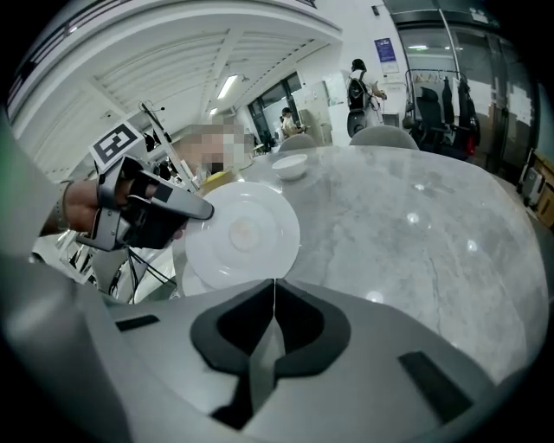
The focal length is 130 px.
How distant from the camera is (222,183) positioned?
22.40 inches

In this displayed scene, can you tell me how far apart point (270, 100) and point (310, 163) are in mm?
5015

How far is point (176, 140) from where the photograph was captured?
3.97 m

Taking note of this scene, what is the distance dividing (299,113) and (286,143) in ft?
9.86

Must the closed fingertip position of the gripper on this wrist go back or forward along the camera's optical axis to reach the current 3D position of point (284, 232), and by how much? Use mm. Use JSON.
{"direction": "forward", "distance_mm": 58}

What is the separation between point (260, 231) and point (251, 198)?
5.0 cm

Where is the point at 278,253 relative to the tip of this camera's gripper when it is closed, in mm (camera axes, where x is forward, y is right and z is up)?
(52, 10, 6)

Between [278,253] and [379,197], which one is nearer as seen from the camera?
[278,253]

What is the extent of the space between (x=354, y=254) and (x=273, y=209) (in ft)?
0.40

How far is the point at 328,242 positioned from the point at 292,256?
56 mm

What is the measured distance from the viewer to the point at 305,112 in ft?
8.65

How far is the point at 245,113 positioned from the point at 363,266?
20.402 ft

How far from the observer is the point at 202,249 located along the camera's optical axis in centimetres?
15.4

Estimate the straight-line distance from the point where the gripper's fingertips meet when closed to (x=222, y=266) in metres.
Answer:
0.08

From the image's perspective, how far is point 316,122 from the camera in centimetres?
258.9

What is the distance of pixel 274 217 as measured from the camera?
0.17 metres

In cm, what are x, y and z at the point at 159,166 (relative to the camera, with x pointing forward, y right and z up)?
(127.6, -148.4, 63.5)

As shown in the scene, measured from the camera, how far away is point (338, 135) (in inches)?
92.59

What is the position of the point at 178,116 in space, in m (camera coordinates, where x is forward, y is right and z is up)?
(2.972, -3.118, 3.205)

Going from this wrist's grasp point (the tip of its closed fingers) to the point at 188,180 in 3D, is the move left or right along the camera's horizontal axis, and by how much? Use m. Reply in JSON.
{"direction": "left", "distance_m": 0.818}

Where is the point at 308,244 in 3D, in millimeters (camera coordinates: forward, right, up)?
(181, 46, -40)

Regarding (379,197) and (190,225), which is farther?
(379,197)

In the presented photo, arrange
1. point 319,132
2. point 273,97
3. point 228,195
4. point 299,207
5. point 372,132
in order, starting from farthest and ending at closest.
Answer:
point 273,97 → point 319,132 → point 372,132 → point 299,207 → point 228,195

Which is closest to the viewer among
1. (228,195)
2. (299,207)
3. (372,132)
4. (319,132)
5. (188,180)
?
(228,195)

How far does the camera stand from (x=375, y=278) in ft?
0.37

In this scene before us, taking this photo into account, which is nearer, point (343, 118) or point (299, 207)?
point (299, 207)

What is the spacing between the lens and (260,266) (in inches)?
6.05
